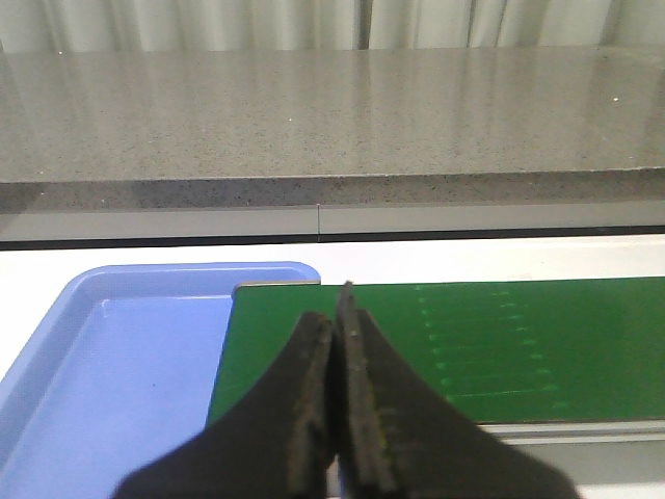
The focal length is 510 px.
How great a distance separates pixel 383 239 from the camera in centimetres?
64.8

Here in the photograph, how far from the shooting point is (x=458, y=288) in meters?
0.454

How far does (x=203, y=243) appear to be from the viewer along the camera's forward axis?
64.6 cm

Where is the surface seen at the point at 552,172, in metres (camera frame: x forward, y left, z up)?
(0.590, -0.252, 0.063)

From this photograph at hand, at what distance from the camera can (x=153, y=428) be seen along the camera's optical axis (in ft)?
1.350

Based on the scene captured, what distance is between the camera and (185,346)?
1.605ft

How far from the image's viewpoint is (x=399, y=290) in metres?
0.454

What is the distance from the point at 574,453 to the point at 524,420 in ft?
0.171

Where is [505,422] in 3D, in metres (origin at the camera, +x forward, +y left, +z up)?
(0.337, -0.113, -0.129)

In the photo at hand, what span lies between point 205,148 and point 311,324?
0.600 m

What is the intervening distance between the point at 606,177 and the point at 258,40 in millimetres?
843

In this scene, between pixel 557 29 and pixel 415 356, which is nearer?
pixel 415 356

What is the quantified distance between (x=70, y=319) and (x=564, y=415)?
44.2 cm

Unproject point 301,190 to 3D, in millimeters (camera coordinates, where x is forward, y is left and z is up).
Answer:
(603, 37, 42)

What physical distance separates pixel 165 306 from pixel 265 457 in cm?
51.1

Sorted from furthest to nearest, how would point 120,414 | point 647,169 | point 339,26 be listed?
point 339,26
point 647,169
point 120,414

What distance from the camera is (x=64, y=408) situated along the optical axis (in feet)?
1.413

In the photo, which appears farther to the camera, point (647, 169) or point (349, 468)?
point (647, 169)

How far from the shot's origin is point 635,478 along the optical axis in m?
0.372

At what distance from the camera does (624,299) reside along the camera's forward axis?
434 mm

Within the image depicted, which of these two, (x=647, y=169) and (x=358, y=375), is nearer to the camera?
(x=358, y=375)

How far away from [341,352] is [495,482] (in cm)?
4.3

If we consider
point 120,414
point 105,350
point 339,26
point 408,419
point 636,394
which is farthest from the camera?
point 339,26
